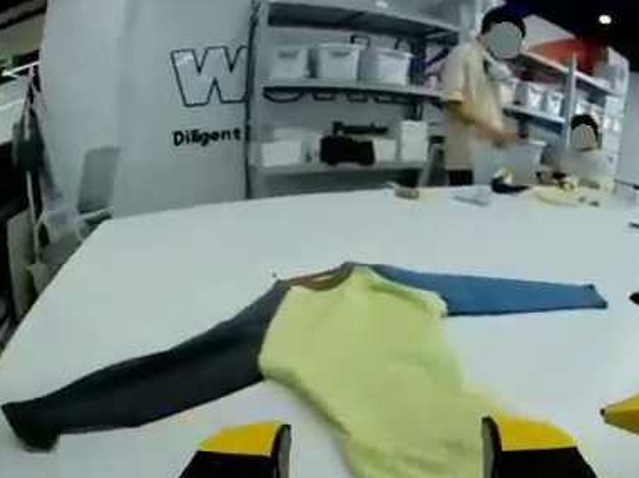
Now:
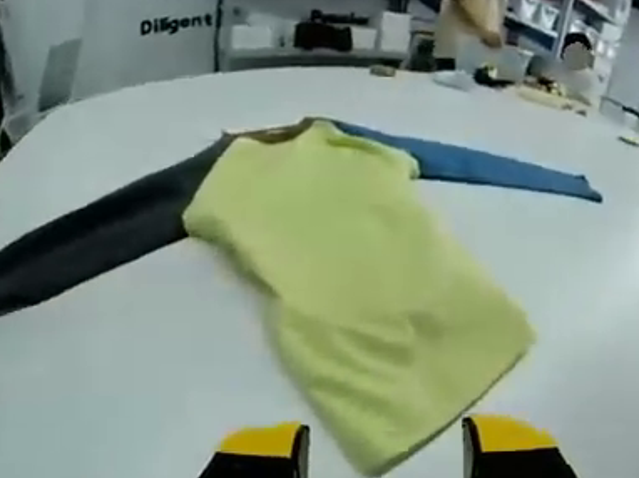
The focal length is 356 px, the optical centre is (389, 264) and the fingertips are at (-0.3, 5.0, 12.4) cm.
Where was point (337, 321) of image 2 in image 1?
[391, 449]
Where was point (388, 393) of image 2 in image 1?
out of view
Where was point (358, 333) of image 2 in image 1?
[407, 457]
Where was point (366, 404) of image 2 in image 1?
out of view
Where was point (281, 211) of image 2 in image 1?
[340, 360]
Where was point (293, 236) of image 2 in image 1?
[353, 382]
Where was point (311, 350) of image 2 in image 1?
[375, 470]
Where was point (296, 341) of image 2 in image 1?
[365, 466]
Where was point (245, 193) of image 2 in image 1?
[305, 339]
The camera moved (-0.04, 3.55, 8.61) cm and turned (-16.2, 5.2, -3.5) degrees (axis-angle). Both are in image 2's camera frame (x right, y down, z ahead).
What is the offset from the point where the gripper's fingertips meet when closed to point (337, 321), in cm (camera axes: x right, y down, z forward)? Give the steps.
Match in image 1: (391, 449)
Lens distortion: large, but it has little effect on this depth
Corrected for the turn = (391, 449) rotated by (16.2, -5.2, 3.5) degrees = (352, 334)
Shift in x = 352 - 337 = 15 px
Pixels from centre = 352 - 389 = -37 px
Depth = (focal length * move right - pixels from centre * move ahead) / shift = (356 * (-0.04) - (-37) * 8.61) / 15 = (-14.24 - (-318.57)) / 15 = 304.33 / 15 = 20.3 cm
Right of the camera = (x - centre x) * depth / focal length = (337 - 389) * 20.3 / 356 = -3.0 cm
Down from the camera = (y - centre y) * depth / focal length = (321 - 264) * 20.3 / 356 = 3.3 cm
From the fingertips = (right, down, depth) - fingertips = (-3.0, 3.3, 20.3) - (-0.3, 5.0, 12.4) = (-2.7, -1.7, 7.9) cm
Between the fingers? no
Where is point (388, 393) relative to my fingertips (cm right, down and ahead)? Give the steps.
Match in image 1: out of view, so can't triangulate
Depth by eye ≈ 17.6 cm
Right of the camera ≈ 0.0 cm
Down from the camera ≈ 6.7 cm
From the fingertips = (right, down, depth) - fingertips = (0.0, 6.7, 17.6) - (-0.3, 5.0, 12.4) = (0.3, 1.7, 5.2) cm
Between the fingers? no
